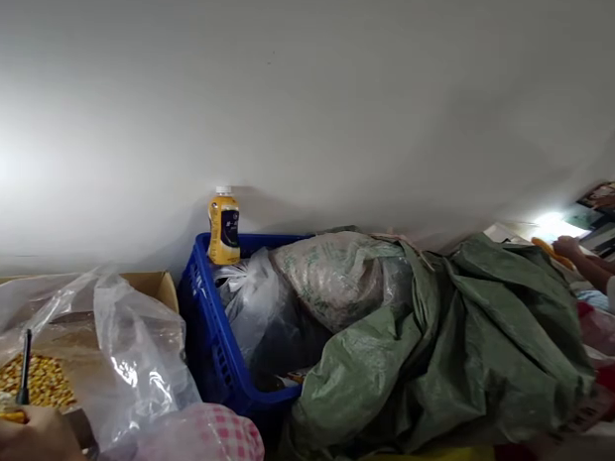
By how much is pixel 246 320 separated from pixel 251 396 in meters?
0.171

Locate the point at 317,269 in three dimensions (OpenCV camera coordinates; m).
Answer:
(0.019, 0.104, 0.637)

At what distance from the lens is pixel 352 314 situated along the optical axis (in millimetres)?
597

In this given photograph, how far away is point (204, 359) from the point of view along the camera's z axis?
59.2 centimetres

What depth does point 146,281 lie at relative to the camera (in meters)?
0.700

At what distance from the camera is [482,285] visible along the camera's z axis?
0.529 meters

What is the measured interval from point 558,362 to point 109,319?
0.591 m

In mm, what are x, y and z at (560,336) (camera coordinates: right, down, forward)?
(368, 205, 484)

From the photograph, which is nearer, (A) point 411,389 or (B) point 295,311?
(A) point 411,389

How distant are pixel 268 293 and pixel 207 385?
0.773ft

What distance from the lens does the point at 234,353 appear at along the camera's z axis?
0.489 meters

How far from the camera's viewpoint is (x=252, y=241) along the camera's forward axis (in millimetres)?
820

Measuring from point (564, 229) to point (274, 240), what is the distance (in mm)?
1559

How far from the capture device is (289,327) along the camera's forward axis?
642 millimetres

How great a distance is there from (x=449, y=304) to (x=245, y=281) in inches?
14.93

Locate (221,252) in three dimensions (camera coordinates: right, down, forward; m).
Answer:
(-0.181, 0.061, 0.645)

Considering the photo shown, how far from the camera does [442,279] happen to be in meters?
0.614

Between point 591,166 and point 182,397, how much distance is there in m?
1.985

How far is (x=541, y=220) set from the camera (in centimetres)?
154.5
